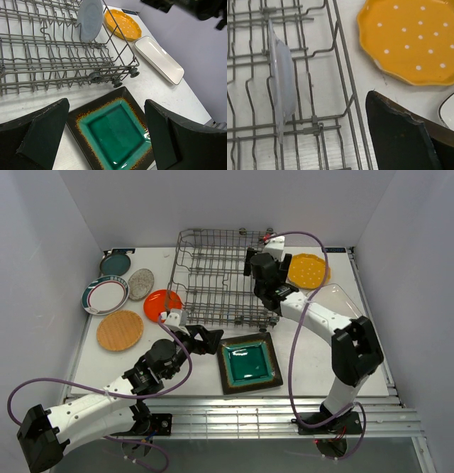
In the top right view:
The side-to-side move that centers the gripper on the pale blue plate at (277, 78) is 0.018 m to the left.
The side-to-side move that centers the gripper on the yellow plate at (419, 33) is 0.193 m to the right.
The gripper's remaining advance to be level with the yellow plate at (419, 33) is 0.222 m.
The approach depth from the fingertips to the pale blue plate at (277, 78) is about 0.062 m.
